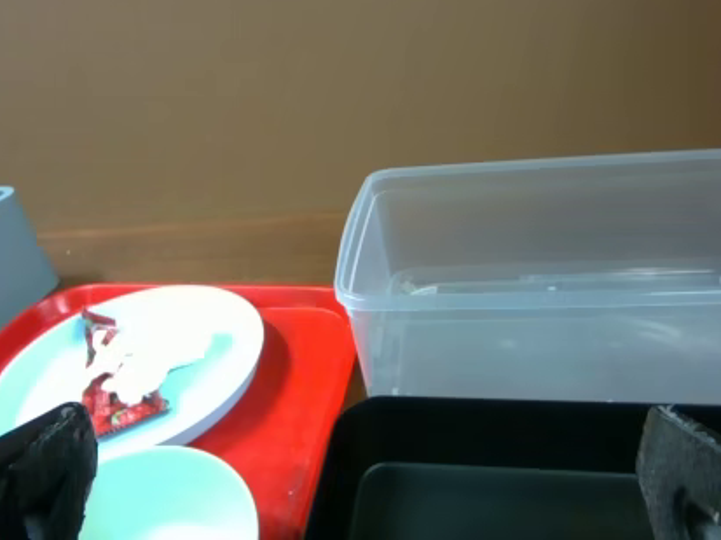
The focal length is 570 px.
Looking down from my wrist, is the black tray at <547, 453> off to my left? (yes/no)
No.

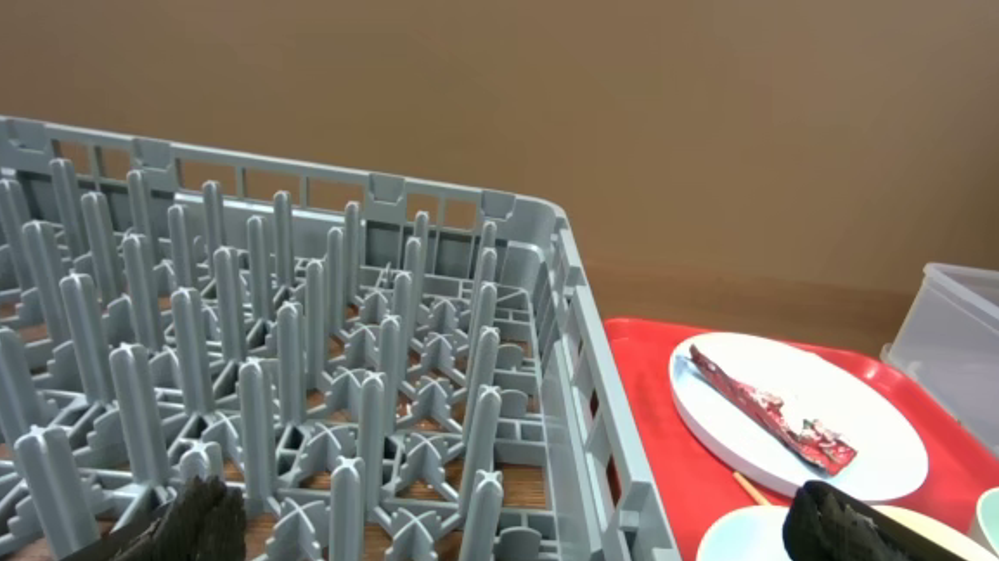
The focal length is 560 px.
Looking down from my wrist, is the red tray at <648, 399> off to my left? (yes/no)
No.

